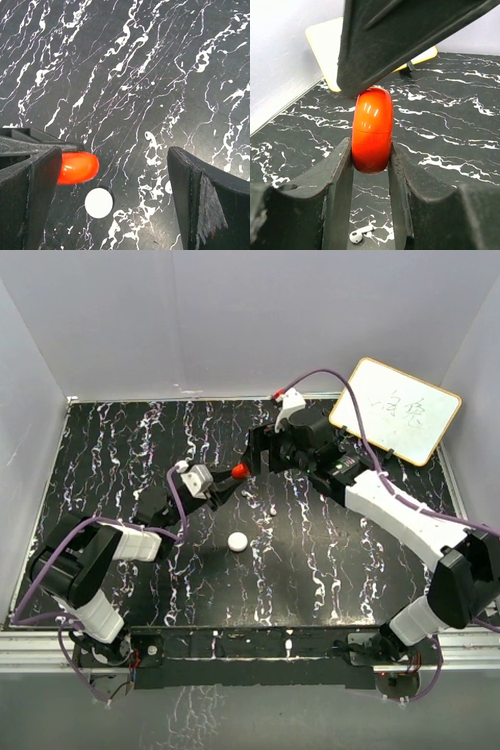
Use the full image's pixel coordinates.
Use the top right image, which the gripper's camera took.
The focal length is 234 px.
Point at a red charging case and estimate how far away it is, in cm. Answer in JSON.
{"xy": [372, 129], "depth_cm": 11.3}
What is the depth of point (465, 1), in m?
0.092
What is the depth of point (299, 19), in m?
0.612
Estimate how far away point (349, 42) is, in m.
0.110
